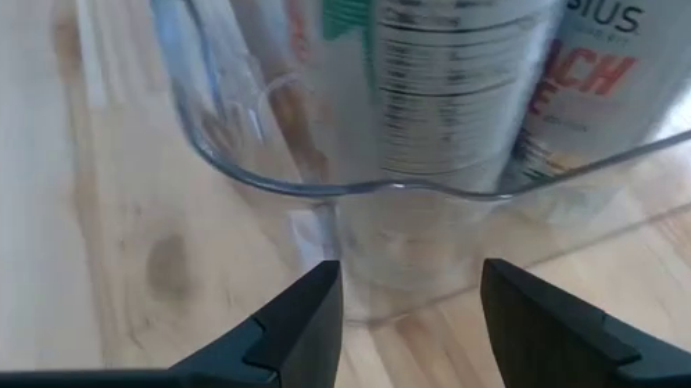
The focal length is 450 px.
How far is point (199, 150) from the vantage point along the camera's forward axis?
0.228 meters

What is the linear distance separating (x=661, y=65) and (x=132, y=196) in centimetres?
21.2

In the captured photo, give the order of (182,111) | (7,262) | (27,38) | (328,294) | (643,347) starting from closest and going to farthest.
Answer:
(643,347) → (328,294) → (7,262) → (182,111) → (27,38)

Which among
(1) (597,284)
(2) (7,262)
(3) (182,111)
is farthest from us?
(3) (182,111)

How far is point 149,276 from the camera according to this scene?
0.627ft

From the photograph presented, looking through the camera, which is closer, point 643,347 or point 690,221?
point 643,347

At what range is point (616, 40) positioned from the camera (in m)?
0.113

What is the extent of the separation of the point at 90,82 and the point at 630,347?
28.5 centimetres

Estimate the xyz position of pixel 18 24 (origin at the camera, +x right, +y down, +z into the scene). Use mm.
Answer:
(-205, -107, 297)

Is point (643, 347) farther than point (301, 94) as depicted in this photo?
No

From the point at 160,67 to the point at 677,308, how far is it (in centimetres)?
28.3

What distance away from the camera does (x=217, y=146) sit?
0.751 ft

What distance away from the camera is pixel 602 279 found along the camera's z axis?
6.97 inches

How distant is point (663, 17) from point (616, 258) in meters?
0.111

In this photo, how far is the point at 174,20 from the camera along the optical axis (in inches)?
11.39

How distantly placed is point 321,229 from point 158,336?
0.076m

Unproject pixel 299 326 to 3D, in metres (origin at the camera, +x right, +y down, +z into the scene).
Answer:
(-0.007, 0.021, 0.071)

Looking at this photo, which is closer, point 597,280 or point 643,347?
point 643,347

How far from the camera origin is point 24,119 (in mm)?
248

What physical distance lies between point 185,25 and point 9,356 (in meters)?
0.201

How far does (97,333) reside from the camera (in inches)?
7.05

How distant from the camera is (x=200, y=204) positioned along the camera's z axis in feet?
0.690

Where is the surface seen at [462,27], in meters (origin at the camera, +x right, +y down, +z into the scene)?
(0.023, -0.033, 0.089)
